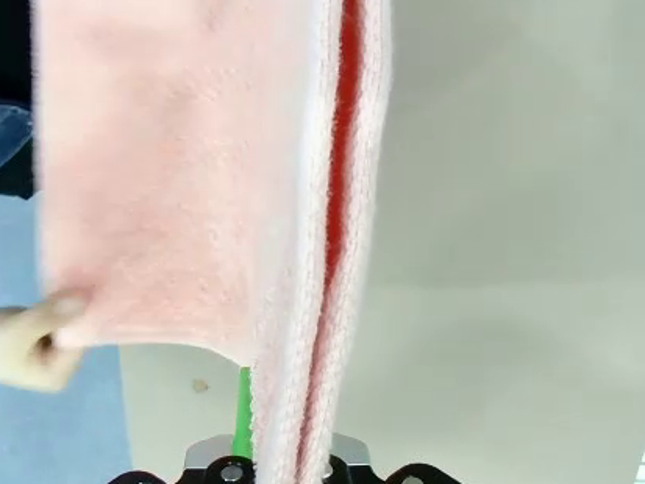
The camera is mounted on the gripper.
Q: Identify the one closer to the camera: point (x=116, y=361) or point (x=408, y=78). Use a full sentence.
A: Weighing point (x=116, y=361) against point (x=408, y=78) for camera distance, the nearer is point (x=408, y=78).
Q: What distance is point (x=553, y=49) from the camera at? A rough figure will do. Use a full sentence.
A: The distance from the camera to point (x=553, y=49) is 18 inches.
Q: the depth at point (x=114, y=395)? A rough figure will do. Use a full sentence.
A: The camera is separated from point (x=114, y=395) by 67 inches.
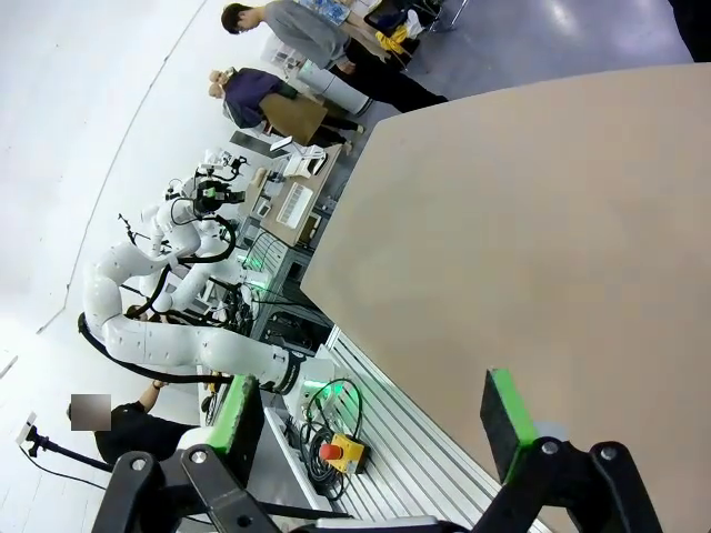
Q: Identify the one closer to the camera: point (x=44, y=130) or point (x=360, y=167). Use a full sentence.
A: Weighing point (x=44, y=130) against point (x=360, y=167) for camera distance, the nearer is point (x=360, y=167).
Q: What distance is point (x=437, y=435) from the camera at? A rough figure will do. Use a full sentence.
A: The distance from the camera to point (x=437, y=435) is 29 inches.
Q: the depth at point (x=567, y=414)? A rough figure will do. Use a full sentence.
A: The camera is separated from point (x=567, y=414) by 15 inches.
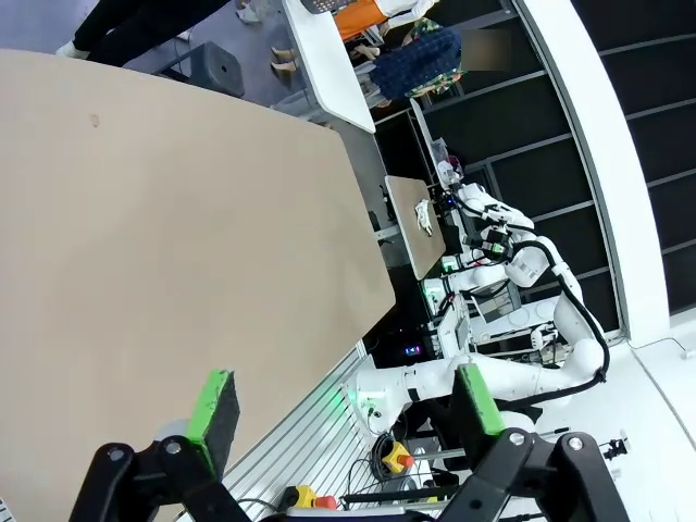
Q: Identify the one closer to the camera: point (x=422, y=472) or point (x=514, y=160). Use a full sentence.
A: Weighing point (x=422, y=472) against point (x=514, y=160) for camera distance, the nearer is point (x=422, y=472).
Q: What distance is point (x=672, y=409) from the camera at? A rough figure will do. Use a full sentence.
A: The distance from the camera to point (x=672, y=409) is 91 inches.
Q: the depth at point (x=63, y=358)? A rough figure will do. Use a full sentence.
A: The camera is separated from point (x=63, y=358) by 13 inches.
